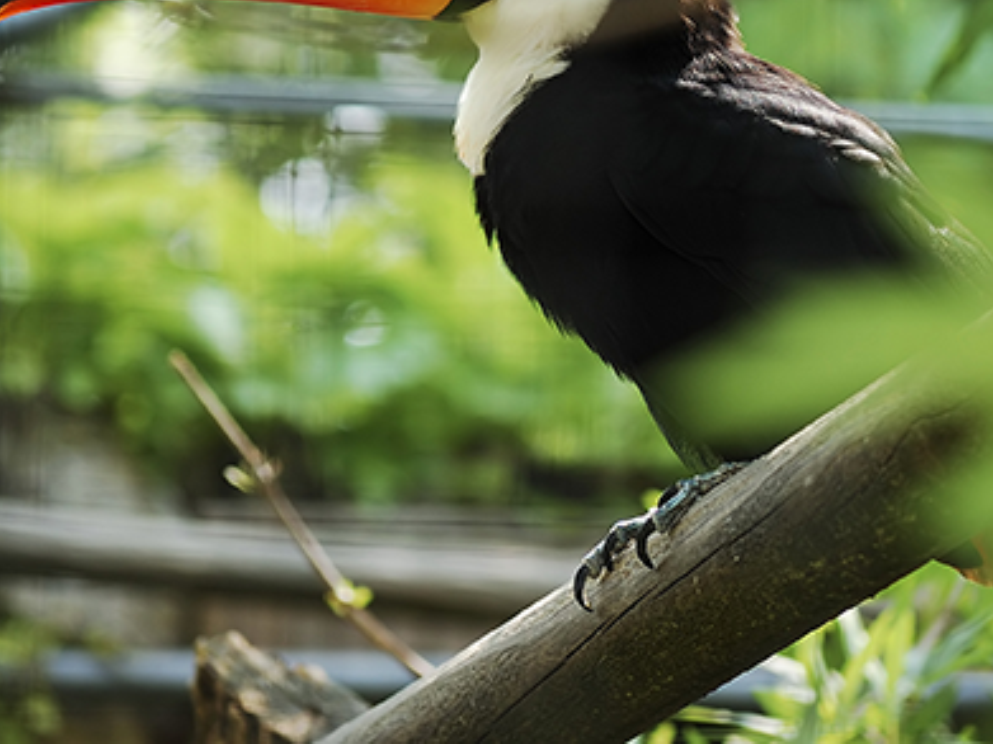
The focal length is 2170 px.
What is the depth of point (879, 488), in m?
0.513
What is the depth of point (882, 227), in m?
0.682
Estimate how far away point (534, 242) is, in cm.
72.6
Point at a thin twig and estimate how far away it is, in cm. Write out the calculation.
Pixel: (295, 526)
Endpoints: (173, 351), (417, 676)
Apparent size = √((417 - 173)² + (676 - 351)²) = 406 px
True size ≈ 15.5 cm
Depth = focal length × true size / apparent size = 2170 × 15.5 / 406 = 82.8 cm
